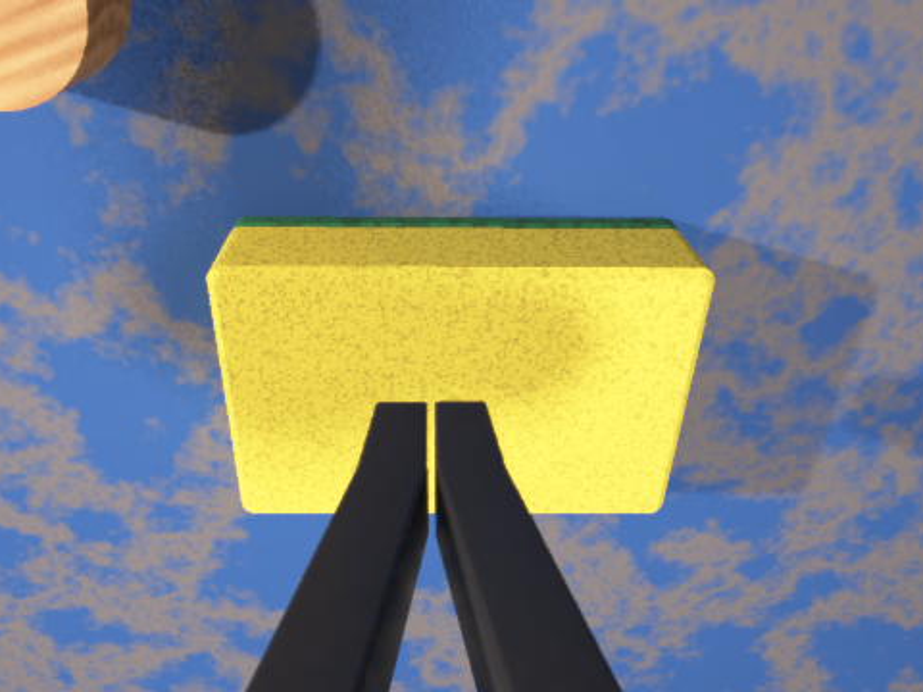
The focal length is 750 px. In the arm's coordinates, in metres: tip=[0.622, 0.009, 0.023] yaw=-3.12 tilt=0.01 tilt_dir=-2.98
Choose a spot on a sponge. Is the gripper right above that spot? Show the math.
Sponge: at (460, 327)
Where the gripper would land: (428, 328)
Offset right in the image ~ 0.008 m
Offset up in the image ~ 0.000 m
Image right, in the arm's axes = (cos(yaw), sin(yaw)) = (cos(-3.12), sin(-3.12)) = (-1.000, -0.022)
Image up, in the arm's axes = (-sin(yaw), cos(yaw)) = (0.022, -1.000)
Move = offset right * image right + offset up * image up = 0.008 * (-1.000, -0.022) + 0.000 * (0.022, -1.000) = (-0.008, 0.000) m
New position = tip + move = (0.622, 0.009) + (-0.008, 0.000) = (0.614, 0.009) m
Length of the move = sqrt((-0.008)**2 + 0.000**2) = 0.008 m
Lined up (within 0.02 m)? 0.008 < 0.02, so yes
